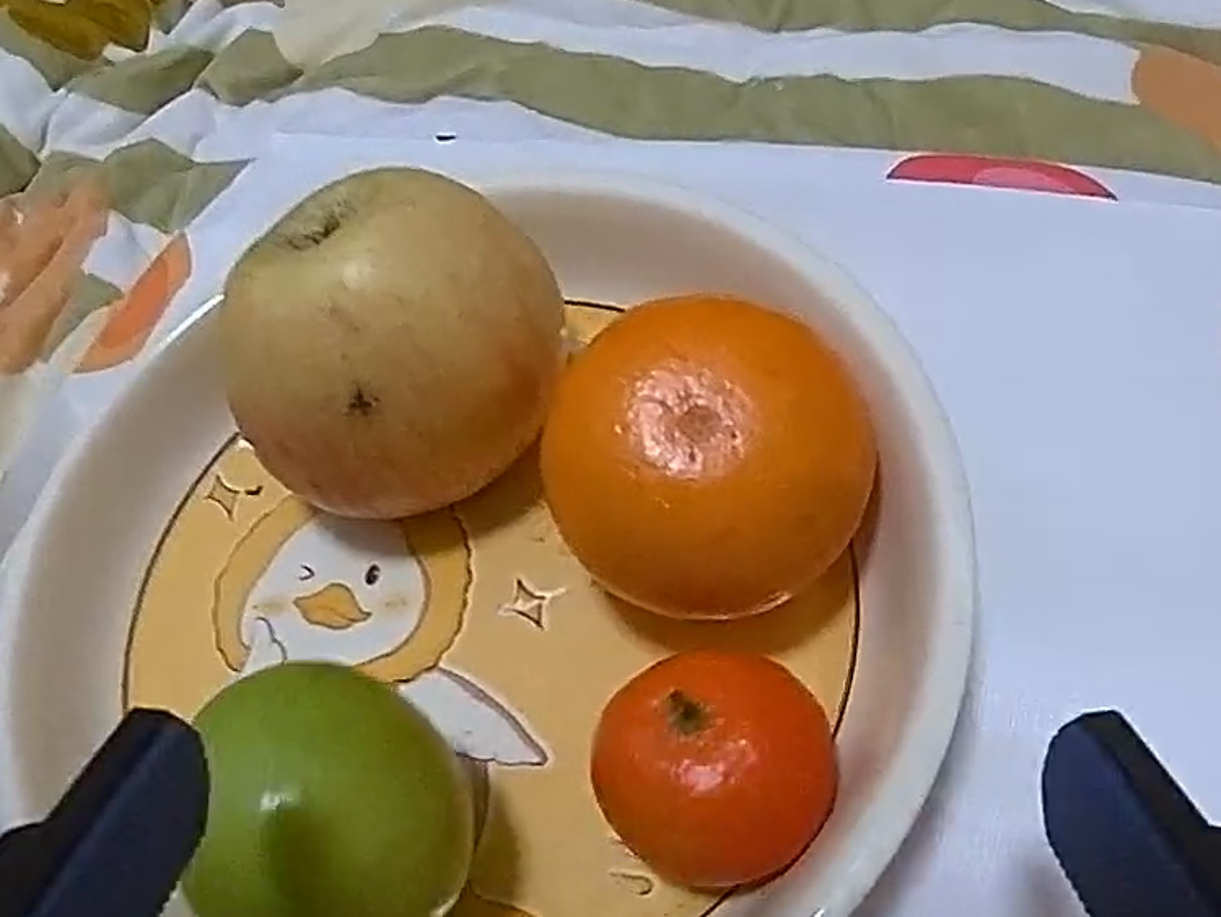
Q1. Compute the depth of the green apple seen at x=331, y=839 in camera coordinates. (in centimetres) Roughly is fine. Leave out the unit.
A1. 13

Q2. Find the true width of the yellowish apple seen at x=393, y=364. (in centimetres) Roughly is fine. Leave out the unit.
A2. 7

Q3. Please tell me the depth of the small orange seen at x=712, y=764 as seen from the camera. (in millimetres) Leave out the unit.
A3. 141

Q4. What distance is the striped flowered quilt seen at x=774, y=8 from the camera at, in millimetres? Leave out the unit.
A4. 619

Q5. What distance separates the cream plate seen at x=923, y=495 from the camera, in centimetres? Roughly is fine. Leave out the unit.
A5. 16

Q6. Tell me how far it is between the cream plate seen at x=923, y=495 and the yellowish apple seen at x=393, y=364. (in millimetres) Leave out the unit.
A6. 95

